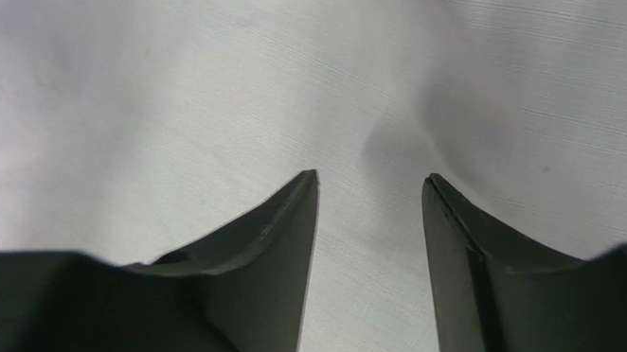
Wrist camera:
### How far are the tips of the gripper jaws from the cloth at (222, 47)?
About 100 millimeters.

